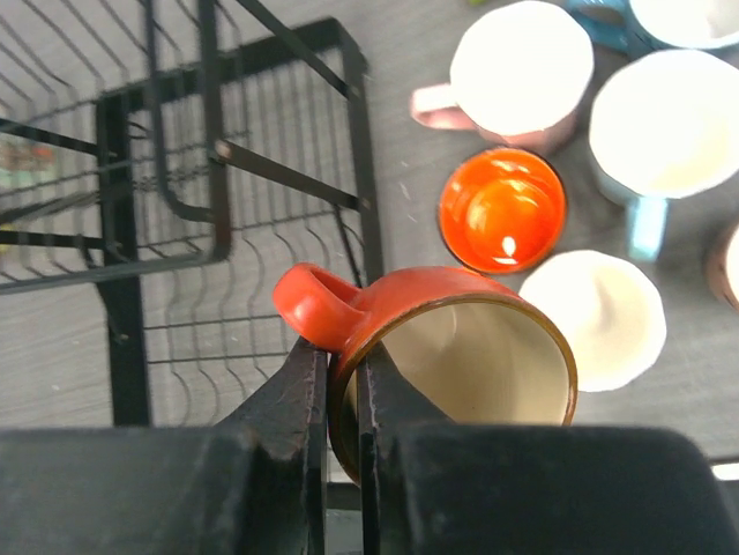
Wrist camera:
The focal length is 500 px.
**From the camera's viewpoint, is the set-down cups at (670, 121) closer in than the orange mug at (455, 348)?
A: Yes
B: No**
B

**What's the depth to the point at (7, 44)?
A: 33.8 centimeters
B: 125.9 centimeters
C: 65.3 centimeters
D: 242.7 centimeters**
C

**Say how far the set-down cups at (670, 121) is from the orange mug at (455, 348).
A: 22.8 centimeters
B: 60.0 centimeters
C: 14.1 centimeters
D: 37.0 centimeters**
A

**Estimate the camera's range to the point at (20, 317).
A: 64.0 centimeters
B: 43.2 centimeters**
A

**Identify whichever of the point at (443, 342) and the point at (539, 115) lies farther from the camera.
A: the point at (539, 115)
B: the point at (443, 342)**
A

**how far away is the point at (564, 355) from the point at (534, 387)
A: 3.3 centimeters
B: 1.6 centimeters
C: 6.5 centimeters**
B

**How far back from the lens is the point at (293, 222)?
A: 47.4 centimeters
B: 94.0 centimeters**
A

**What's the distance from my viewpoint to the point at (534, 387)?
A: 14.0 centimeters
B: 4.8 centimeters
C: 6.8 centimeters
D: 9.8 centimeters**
A

